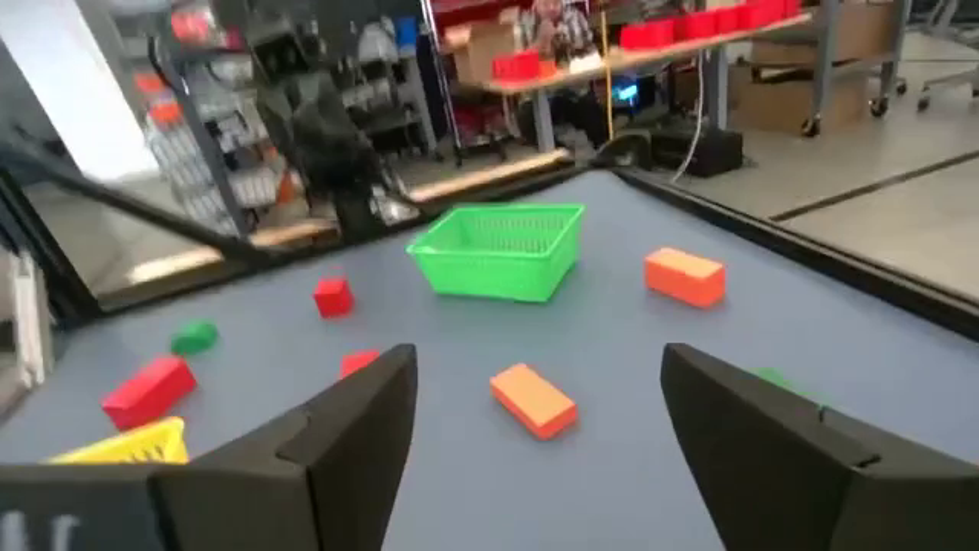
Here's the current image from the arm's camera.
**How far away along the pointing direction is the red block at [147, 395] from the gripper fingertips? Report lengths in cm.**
Roughly 24.1 centimetres.

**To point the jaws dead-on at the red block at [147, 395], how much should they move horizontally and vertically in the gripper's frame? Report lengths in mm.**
The alignment correction needed for the red block at [147, 395] in the gripper's own frame is 292 millimetres to the left and 174 millimetres down.

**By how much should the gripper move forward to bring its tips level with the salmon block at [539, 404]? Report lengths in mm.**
The salmon block at [539, 404]: 172 millimetres.

